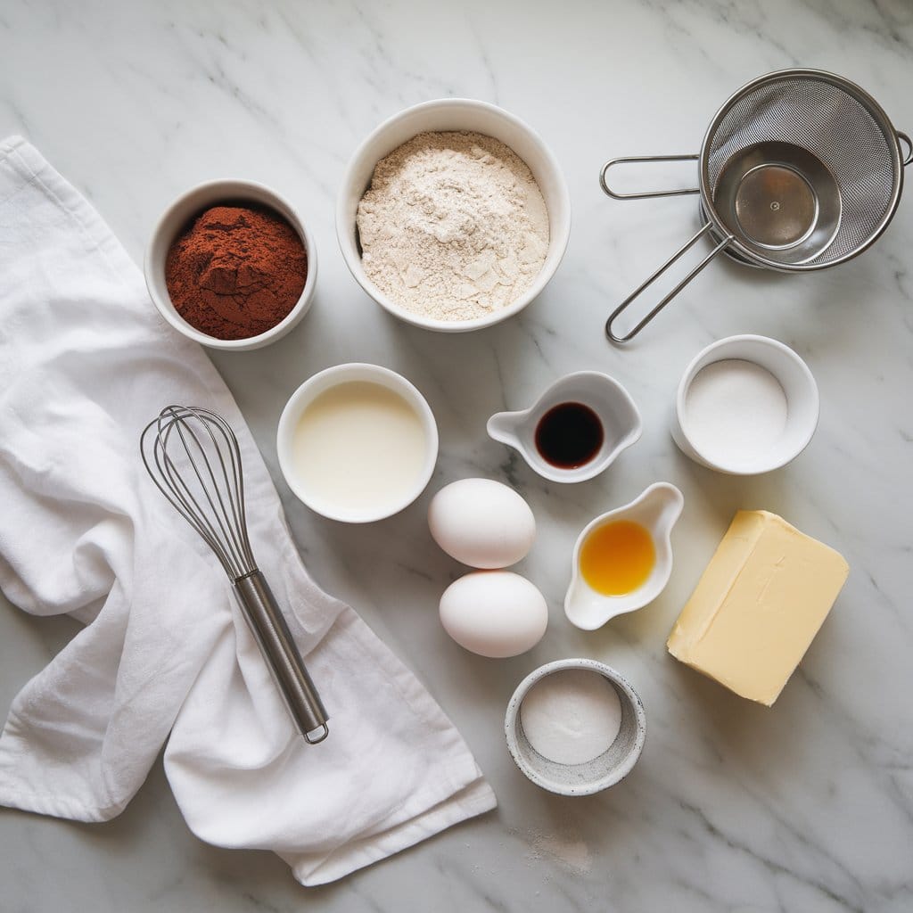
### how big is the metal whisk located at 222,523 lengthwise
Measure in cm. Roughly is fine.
21 centimeters

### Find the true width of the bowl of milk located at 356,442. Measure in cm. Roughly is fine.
9 centimeters

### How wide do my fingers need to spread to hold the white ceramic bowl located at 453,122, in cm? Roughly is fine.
12 centimeters

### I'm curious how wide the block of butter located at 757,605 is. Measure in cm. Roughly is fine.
7 centimeters

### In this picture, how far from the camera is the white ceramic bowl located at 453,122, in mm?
548 millimeters

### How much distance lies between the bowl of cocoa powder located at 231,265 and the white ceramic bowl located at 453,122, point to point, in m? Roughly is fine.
0.15 meters

